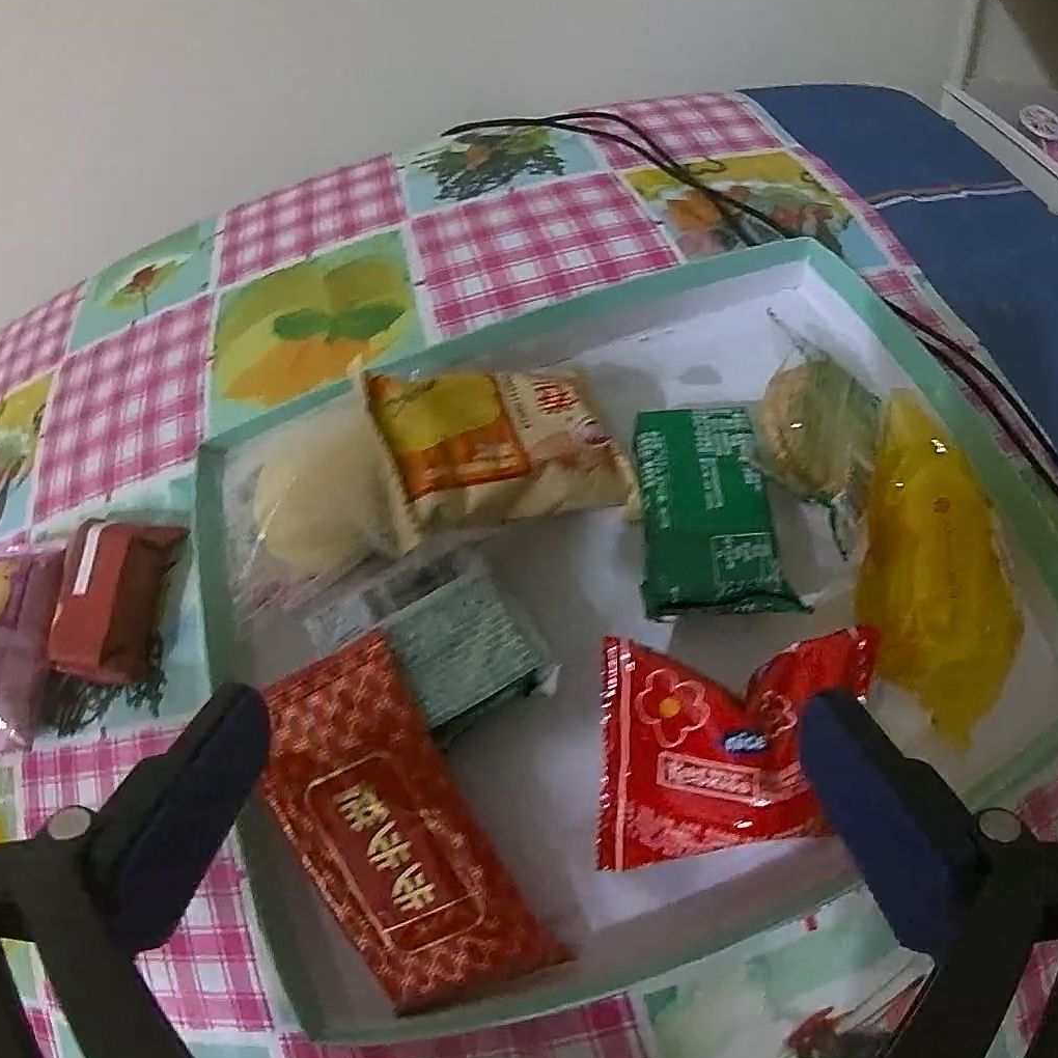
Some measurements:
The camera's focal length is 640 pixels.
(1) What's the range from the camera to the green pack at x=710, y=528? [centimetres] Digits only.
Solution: 19.5
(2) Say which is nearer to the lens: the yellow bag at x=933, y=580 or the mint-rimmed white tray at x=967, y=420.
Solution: yellow bag
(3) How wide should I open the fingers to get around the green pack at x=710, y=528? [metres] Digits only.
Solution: 0.043
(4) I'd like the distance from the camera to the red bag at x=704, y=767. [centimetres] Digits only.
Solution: 14.7
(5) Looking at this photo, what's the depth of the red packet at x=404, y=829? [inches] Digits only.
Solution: 6.4
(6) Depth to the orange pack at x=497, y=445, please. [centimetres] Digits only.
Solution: 18.8
